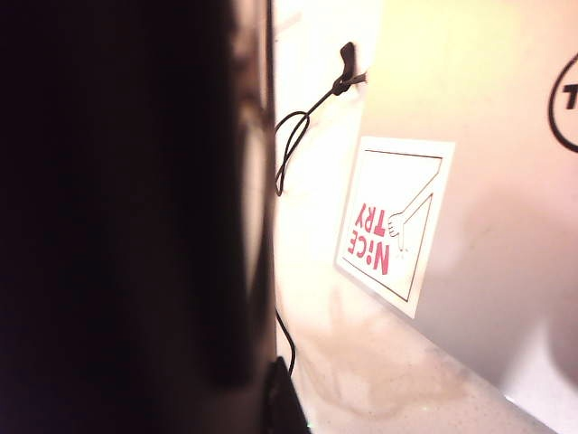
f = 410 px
Which is closer to where the photo was taken from, the surface at (467,389) or the surface at (553,275)?
the surface at (553,275)
Which one's further back, the surface at (400,419) or the surface at (433,324)?
the surface at (400,419)
distance camera the surface at (302,193)
16.5 inches
Verify: the surface at (321,221) has smaller depth from the camera than the surface at (522,238). (yes/no)
no
distance from the surface at (522,238) to the surface at (321,221)?
8.8 inches
